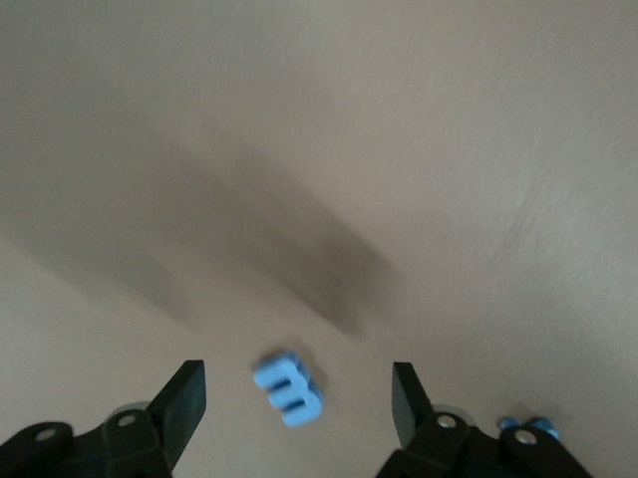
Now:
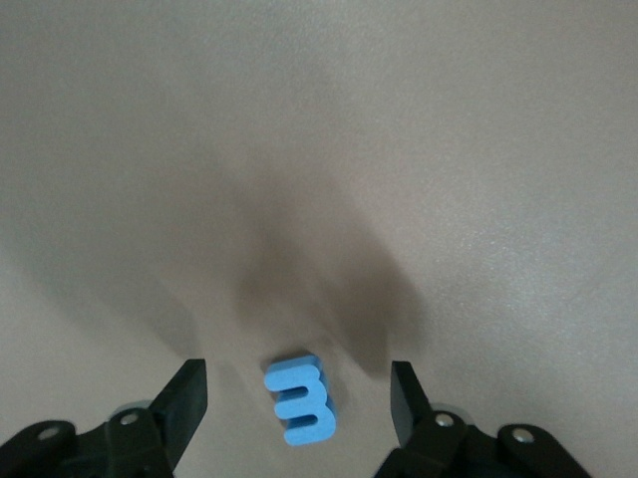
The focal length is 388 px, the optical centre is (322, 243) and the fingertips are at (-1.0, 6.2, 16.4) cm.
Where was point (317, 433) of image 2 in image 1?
[307, 413]
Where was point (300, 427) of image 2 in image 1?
[292, 411]
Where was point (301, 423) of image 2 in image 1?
[292, 408]
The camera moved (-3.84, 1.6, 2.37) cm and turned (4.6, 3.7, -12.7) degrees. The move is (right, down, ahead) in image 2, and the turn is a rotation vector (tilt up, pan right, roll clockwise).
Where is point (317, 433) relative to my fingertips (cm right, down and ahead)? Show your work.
Same point in image 1: (307, 413)
Lens distortion: small
Without the rotation = (307, 413) rotated by (-4.6, -3.7, 12.7) degrees = (238, 442)
Disparity in x = 238 − 317 = -79 px
Pixels from centre = 238 − 322 = -84 px
Depth = (focal length × move right − pixels from centre × move ahead) / disparity = (388 × (-3.84) − (-84) × 2.37) / (-79) = (-1489.92 − (-199.08)) / (-79) = -1290.84 / (-79) = 16.3 cm
Right of the camera = (x − centre x) × depth / focal length = (317 − 322) × 16.3 / 388 = -0.2 cm
Down from the camera = (y − centre y) × depth / focal length = (433 − 243) × 16.3 / 388 = 8.0 cm
Offset = (right, down, depth) − fingertips = (-0.2, 8.0, 16.3) − (-1.0, 6.2, 16.4) = (0.8, 1.8, -0.1) cm
Between the fingers? no
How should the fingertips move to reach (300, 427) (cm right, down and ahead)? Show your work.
Same point in image 1: (292, 411)
Lens distortion: small
Without the rotation = (292, 411) rotated by (-4.6, -3.7, 12.7) degrees = (223, 437)
Disparity in x = 223 − 300 = -77 px
Pixels from centre = 223 − 322 = -99 px
Depth = (focal length × move right − pixels from centre × move ahead) / disparity = (388 × (-3.84) − (-99) × 2.37) / (-77) = (-1489.92 − (-234.63)) / (-77) = -1255.29 / (-77) = 16.3 cm
Right of the camera = (x − centre x) × depth / focal length = (300 − 322) × 16.3 / 388 = -0.9 cm
Down from the camera = (y − centre y) × depth / focal length = (427 − 243) × 16.3 / 388 = 7.7 cm
Offset = (right, down, depth) − fingertips = (-0.9, 7.7, 16.3) − (-1.0, 6.2, 16.4) = (0.1, 1.5, -0.1) cm
Between the fingers? maybe
